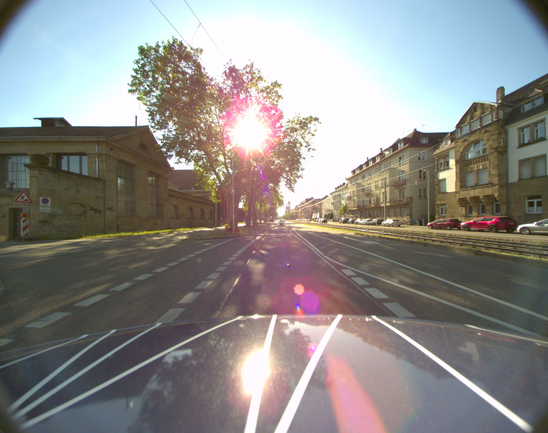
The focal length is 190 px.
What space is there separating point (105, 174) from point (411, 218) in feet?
152

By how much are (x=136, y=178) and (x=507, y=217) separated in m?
40.7

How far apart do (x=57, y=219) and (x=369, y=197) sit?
58.8 meters

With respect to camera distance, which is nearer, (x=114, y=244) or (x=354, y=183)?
(x=114, y=244)

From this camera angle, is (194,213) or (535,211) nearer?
(535,211)

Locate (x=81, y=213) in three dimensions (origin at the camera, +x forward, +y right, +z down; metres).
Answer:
(14.26, -14.37, -0.42)

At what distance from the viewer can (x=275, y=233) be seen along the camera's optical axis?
23716 millimetres

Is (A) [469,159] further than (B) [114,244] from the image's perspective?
Yes

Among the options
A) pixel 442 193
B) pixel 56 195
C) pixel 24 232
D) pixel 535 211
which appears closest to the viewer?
pixel 24 232

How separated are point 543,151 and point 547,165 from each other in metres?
1.46

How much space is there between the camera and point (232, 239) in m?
16.3

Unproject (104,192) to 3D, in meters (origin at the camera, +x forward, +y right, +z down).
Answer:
(15.79, -14.03, -2.17)

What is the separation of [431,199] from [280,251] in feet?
137

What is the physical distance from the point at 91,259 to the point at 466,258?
46.0 ft

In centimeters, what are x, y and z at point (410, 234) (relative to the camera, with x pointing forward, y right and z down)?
(1788, 1256, 146)

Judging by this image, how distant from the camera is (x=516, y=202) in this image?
21099 mm

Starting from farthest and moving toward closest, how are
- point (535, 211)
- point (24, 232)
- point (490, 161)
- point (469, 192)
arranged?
1. point (469, 192)
2. point (490, 161)
3. point (535, 211)
4. point (24, 232)

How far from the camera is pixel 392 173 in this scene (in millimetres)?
42656

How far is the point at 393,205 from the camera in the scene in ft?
142

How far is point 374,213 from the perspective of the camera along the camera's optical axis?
5178cm

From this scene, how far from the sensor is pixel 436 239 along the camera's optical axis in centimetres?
1395

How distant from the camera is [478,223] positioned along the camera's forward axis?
2078cm

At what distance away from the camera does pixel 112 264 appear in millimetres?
6753
